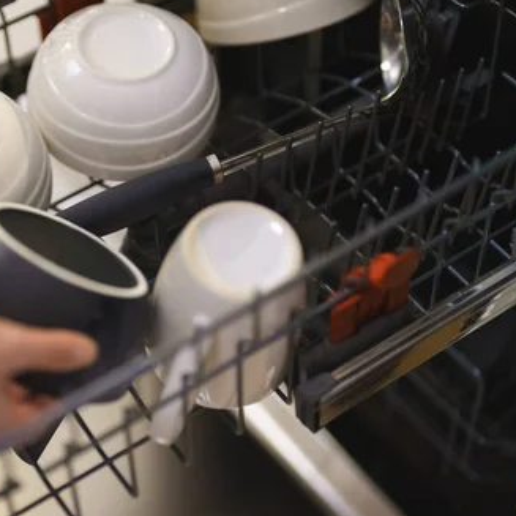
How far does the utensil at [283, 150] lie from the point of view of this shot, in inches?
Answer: 43.3 in.
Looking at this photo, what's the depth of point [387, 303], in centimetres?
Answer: Depth: 99.6 cm.
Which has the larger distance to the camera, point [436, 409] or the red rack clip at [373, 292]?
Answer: Point [436, 409] lies farther out.
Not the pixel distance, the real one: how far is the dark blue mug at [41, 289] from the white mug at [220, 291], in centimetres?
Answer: Somewhere around 10.3 cm.
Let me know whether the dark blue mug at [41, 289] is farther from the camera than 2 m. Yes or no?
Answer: No.
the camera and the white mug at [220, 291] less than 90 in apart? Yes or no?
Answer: Yes.
